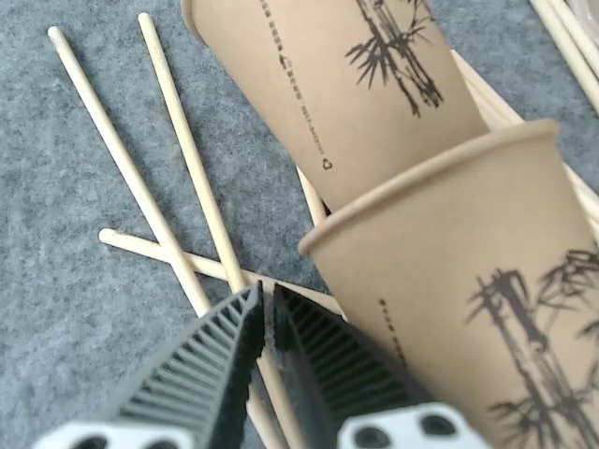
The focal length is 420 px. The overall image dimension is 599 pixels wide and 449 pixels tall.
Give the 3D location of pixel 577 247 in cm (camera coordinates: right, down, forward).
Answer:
(5.7, 0.5, 8.7)

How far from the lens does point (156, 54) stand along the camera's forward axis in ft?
0.55

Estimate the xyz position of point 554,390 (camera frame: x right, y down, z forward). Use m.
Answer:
(0.048, 0.031, 0.080)

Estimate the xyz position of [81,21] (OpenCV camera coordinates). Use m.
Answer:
(-0.091, -0.086, 0.178)

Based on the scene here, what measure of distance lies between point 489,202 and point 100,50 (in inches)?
6.47

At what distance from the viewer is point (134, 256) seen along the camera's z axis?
15.2 centimetres

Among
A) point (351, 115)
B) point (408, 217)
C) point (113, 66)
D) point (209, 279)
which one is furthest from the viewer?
point (113, 66)

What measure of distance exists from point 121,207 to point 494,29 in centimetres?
16.9

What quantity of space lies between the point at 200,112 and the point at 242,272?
6.7cm

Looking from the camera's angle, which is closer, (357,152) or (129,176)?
(357,152)

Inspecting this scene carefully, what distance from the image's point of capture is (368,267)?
9.4cm

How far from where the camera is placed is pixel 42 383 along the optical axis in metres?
0.14

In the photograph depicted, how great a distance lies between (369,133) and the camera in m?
0.11

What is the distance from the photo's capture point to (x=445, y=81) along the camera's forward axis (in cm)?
11.2

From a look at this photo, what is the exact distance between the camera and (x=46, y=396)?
0.460 feet

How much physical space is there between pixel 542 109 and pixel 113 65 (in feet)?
0.57

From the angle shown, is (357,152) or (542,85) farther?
(542,85)

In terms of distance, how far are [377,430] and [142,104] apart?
0.487 ft

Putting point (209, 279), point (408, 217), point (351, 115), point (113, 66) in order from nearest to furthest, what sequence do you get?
point (408, 217) → point (351, 115) → point (209, 279) → point (113, 66)

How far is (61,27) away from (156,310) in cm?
12.7

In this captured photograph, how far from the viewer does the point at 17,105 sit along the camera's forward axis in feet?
0.55

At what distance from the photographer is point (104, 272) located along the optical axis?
0.495 ft
